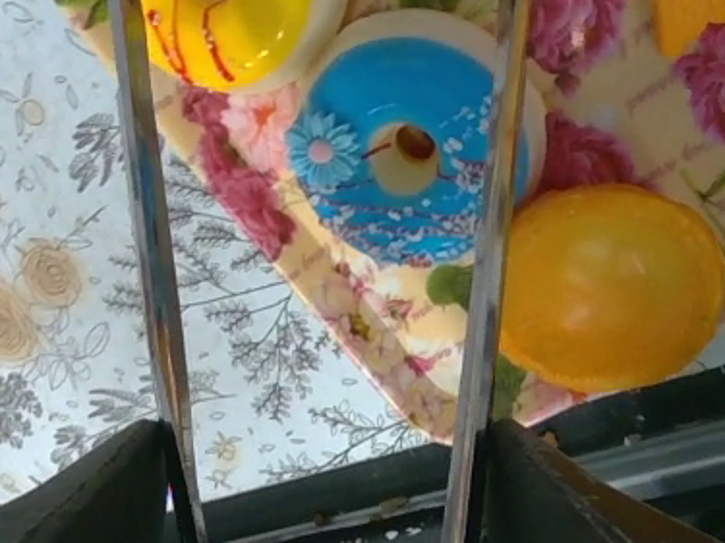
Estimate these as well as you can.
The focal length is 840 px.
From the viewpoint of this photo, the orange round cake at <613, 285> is 8.5 in away.
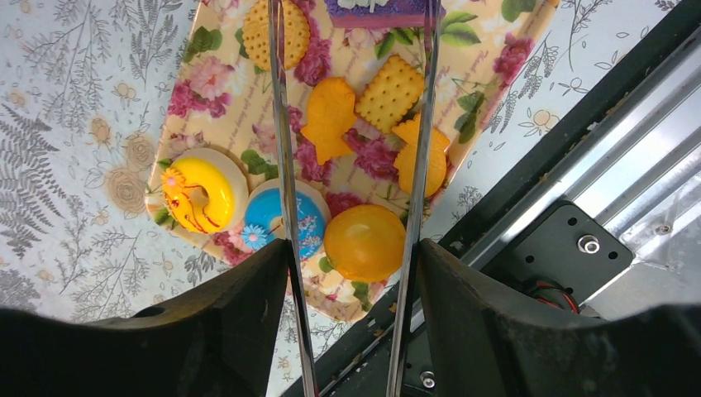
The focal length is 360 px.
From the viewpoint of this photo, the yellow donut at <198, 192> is 10.8 in away.
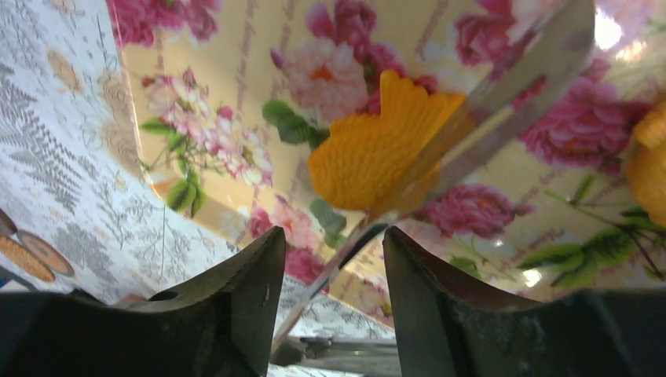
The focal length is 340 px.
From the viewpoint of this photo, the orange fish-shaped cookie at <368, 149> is 4.6 in away.
